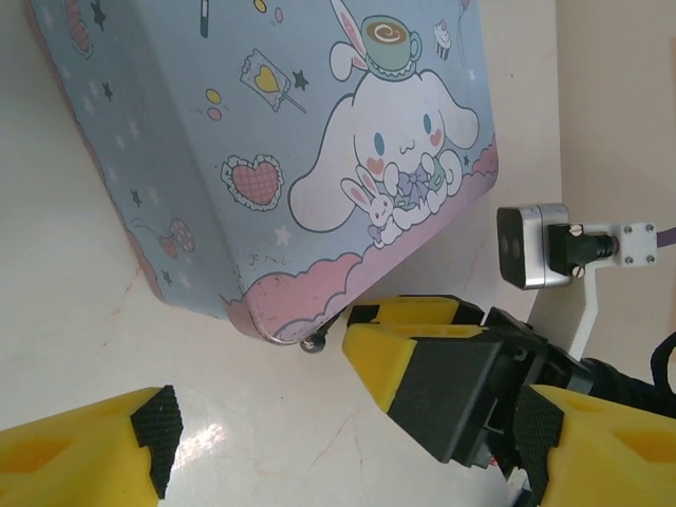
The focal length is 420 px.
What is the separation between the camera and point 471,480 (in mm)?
386

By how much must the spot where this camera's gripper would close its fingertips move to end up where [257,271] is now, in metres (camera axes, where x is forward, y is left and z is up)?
(0.021, 0.024, 0.029)

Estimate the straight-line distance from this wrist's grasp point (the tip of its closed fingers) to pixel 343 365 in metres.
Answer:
0.163

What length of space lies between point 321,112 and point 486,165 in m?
0.118

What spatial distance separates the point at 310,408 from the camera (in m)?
0.234

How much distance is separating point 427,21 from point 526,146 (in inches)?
13.35

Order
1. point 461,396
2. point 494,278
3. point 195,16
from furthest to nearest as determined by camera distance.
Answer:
point 494,278 → point 461,396 → point 195,16

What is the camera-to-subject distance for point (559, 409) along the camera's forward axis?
3.00 inches

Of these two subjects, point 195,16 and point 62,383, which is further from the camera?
point 62,383

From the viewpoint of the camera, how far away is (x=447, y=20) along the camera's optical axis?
0.596 feet

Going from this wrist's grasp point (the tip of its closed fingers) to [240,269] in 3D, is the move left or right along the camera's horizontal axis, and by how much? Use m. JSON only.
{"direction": "left", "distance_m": 0.028}

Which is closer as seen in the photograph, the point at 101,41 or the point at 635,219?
the point at 101,41

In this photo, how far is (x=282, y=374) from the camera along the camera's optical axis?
219 mm

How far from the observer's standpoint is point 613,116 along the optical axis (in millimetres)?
537

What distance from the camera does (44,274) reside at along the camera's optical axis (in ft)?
0.464

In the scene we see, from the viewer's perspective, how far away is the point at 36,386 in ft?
0.462

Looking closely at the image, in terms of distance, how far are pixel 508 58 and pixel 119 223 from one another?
40.9 centimetres

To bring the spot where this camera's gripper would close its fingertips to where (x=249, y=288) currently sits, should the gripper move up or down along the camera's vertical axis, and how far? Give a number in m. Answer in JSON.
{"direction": "up", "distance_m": 0.025}

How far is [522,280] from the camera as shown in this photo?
0.658 feet

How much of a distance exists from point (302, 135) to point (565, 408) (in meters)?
0.096

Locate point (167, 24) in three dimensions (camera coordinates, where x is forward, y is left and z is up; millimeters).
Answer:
(94, 39, 52)

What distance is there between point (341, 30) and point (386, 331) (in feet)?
0.409

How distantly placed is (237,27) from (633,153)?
23.31 inches

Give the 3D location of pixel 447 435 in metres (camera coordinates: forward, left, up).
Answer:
(0.179, -0.047, -0.080)

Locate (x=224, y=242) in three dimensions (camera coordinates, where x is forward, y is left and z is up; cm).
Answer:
(10.7, 3.0, 0.2)

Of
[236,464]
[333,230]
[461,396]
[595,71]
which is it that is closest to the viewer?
[333,230]

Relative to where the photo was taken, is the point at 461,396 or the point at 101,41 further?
the point at 461,396
